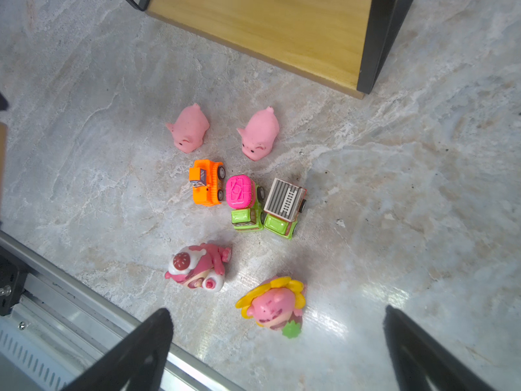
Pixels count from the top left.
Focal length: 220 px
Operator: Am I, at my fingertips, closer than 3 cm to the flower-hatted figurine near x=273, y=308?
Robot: no
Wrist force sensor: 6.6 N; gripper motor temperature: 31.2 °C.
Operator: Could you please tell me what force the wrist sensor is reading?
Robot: The wrist force sensor is reading 6.6 N.
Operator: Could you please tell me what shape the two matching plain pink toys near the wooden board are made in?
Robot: Little pigs
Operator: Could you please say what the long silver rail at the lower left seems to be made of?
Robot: The long silver rail seems to be made of metal.
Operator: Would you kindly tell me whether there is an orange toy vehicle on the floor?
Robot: Yes, there is an orange toy vehicle on the floor.
